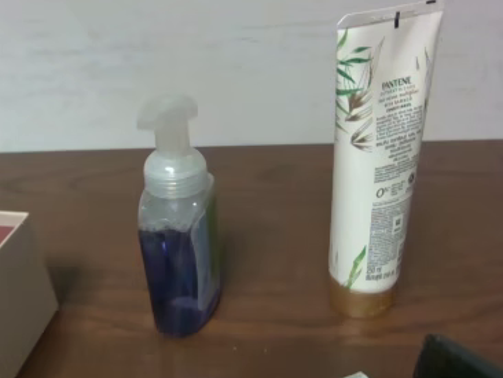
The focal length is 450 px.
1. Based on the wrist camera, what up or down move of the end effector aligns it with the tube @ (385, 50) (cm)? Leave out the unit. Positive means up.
4.7
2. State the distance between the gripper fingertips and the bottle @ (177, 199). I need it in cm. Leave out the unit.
19.3
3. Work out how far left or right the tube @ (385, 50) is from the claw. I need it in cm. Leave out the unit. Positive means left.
-10.3
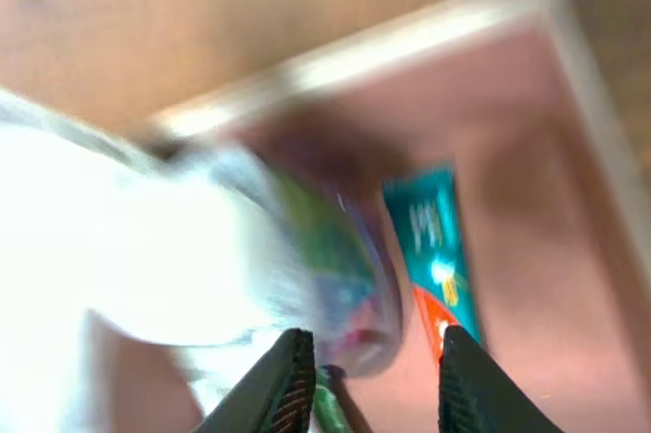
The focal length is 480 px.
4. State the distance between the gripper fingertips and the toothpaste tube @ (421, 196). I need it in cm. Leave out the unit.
14.0
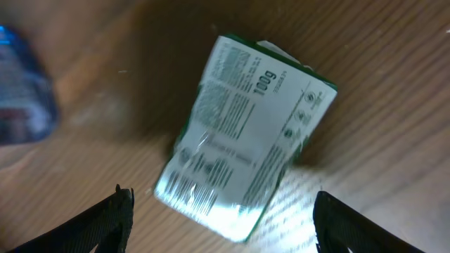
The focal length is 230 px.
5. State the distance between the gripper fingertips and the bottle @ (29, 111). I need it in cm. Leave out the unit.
12.4
